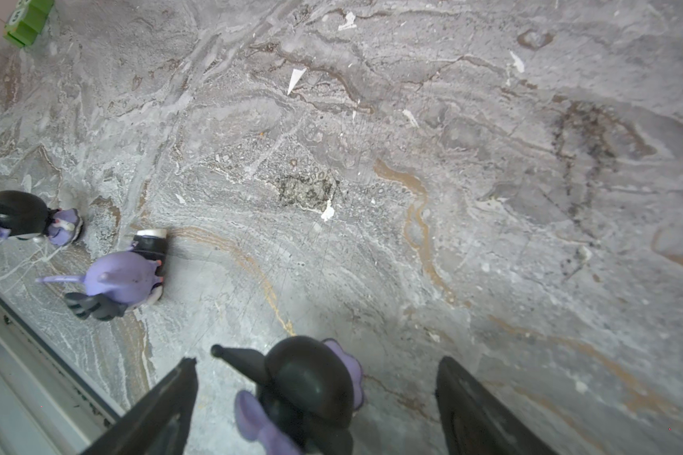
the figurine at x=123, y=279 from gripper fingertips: 123 mm
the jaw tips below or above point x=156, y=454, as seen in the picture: above
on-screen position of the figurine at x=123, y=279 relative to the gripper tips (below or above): above
